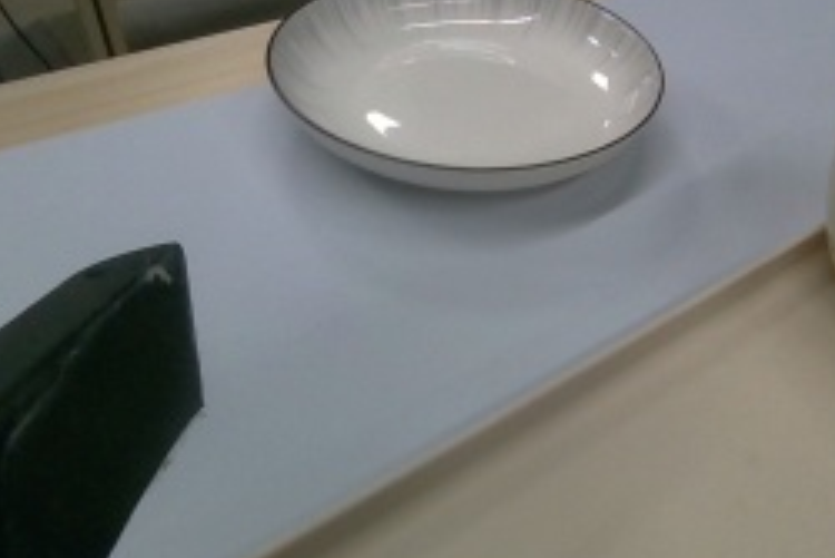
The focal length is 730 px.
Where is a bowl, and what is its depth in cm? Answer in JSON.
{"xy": [469, 81], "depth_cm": 36.5}
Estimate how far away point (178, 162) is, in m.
0.312
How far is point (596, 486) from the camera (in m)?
0.205
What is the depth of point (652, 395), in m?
0.230
